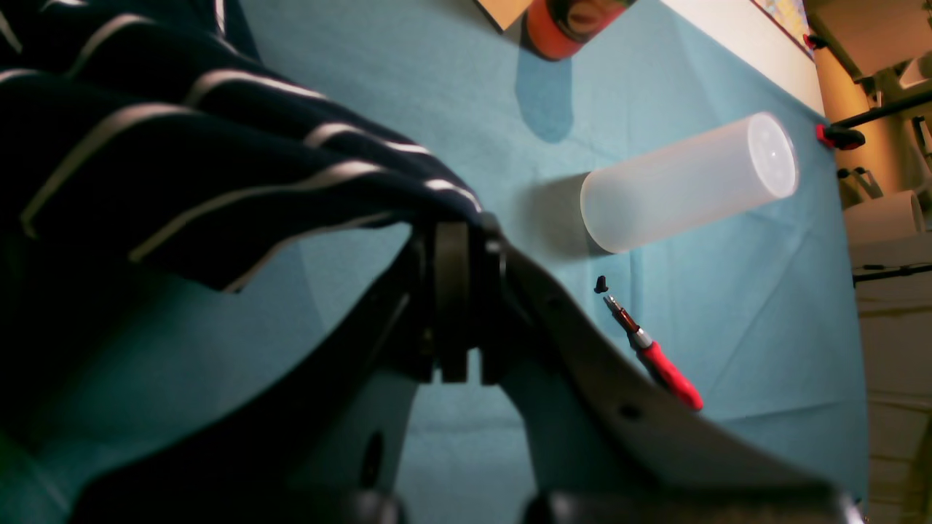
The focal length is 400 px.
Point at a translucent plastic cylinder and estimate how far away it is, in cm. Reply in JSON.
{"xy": [685, 181], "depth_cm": 28.5}
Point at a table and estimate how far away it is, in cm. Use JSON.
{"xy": [729, 307], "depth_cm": 47.1}
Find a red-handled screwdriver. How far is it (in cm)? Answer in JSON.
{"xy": [659, 359], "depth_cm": 37.0}
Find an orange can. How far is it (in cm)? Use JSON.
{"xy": [569, 22], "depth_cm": 32.7}
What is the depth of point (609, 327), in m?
0.357
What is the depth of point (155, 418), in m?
0.186
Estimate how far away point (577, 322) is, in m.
0.076
